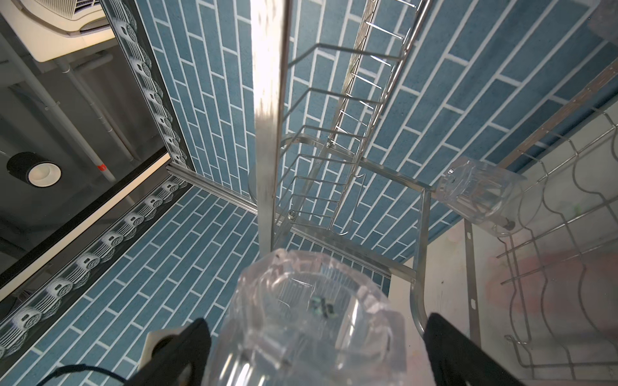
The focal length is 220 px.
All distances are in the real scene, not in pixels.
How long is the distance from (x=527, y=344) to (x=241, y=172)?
2.471 ft

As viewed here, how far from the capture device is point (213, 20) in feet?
1.409

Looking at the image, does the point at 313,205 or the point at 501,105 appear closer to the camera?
the point at 501,105

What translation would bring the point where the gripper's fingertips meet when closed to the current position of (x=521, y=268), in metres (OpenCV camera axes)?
(0.298, 0.037, 0.217)

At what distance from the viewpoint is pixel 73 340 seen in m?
0.548

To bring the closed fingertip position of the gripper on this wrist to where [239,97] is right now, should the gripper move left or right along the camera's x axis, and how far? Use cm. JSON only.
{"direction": "left", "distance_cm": 18.4}

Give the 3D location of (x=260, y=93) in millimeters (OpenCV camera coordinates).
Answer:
(-23, -43, 93)

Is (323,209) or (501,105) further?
(323,209)

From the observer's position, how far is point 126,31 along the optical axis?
52.1cm

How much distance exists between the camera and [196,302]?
2.120 feet

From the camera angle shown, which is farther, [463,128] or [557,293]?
[463,128]

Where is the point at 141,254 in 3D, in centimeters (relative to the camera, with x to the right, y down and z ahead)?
(-55.1, 15.5, 69.2)

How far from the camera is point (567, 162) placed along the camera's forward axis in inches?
12.16

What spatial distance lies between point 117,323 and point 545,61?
3.355 feet

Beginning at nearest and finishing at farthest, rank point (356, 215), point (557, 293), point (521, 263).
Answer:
point (557, 293) → point (521, 263) → point (356, 215)

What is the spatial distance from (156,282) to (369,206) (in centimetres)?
67.5

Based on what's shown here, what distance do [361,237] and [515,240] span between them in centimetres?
44.8

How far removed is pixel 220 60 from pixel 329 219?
514 mm

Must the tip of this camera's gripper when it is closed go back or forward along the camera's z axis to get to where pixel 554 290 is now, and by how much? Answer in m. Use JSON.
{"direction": "forward", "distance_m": 0.166}

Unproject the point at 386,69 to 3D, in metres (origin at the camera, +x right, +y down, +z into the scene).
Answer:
(0.126, -0.217, 0.381)

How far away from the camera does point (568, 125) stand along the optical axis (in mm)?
341

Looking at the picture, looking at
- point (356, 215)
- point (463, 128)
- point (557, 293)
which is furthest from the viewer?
point (356, 215)

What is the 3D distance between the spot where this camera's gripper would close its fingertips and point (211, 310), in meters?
0.674

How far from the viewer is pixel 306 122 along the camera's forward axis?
51.6 cm

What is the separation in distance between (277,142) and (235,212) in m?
0.788

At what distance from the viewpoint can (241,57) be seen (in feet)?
1.515

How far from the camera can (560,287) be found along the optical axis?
25.5 cm
